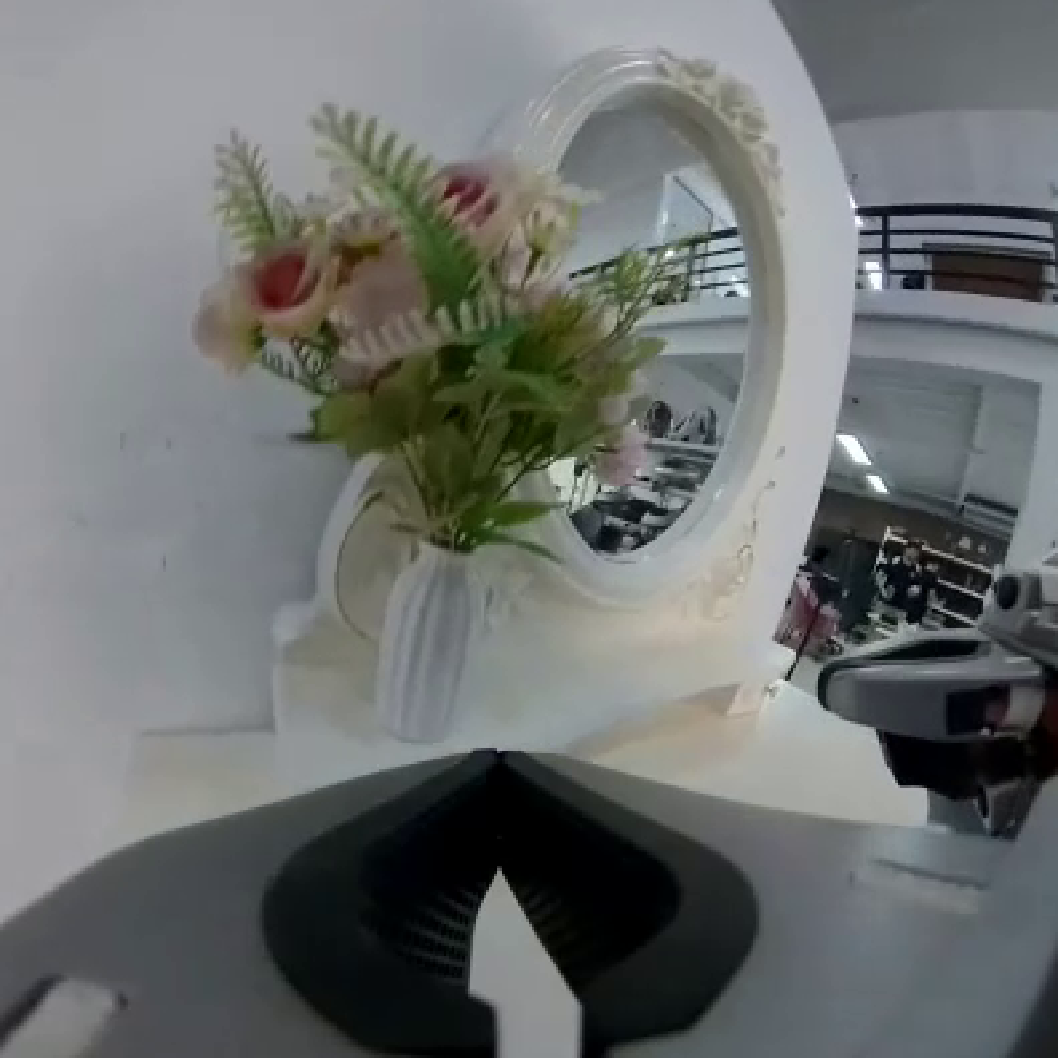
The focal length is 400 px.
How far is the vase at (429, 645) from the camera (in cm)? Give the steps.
Physical size ≈ 5.4 cm
Edges: (379, 633), (467, 655)
Apparent size = √((467 − 379)² + (655 − 633)²) = 91 px
Distance = focal length × physical size ÷ apparent size = 400 × 5.4 ÷ 91 = 23.7 cm
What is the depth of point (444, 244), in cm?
10.7
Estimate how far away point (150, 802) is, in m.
0.227
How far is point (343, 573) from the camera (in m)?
0.287
